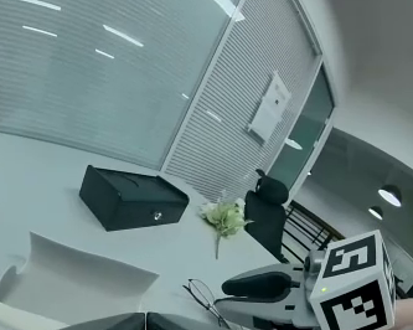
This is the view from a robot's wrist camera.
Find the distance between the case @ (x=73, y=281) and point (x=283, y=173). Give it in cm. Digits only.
254.0
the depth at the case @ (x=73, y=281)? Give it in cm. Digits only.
16.2
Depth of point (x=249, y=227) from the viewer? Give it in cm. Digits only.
101.8
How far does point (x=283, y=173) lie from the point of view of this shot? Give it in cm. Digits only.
244.1
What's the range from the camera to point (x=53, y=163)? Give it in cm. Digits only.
47.6
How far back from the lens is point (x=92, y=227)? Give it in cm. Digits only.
29.1
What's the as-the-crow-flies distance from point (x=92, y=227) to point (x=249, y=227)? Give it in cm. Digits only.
88.7
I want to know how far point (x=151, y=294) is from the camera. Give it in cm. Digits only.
22.0
